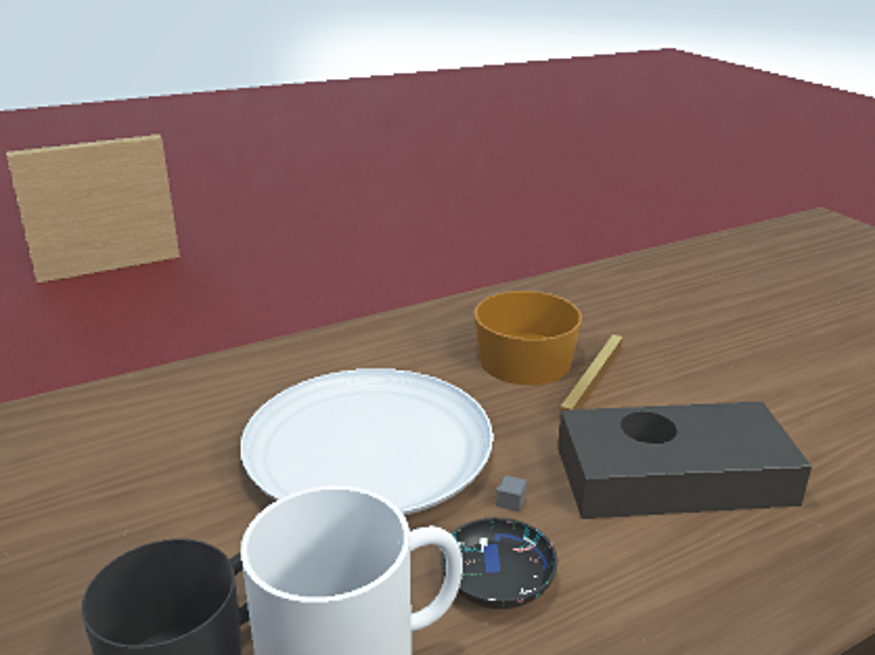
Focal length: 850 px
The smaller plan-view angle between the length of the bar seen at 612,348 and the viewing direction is 28 deg.
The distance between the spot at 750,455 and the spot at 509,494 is 18.9 cm.
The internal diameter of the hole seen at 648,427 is 4.5 cm.
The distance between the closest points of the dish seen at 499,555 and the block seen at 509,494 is 2.9 cm.
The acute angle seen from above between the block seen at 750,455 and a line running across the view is 4 deg.
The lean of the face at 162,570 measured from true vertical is 1 deg.
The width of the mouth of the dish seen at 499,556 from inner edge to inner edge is 7.5 cm.
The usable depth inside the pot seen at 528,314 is 4.6 cm.
